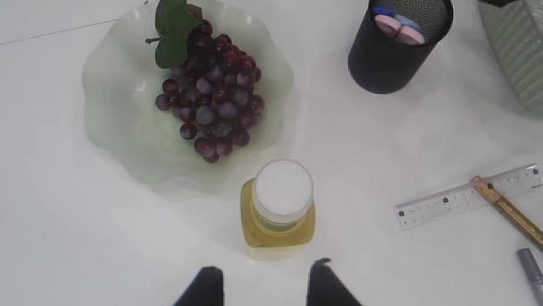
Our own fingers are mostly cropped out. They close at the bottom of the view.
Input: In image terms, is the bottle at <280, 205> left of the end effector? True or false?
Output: false
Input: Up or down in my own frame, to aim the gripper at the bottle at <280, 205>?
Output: The gripper should go down.
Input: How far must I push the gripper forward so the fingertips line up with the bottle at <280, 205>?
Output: It's 15.3 centimetres.
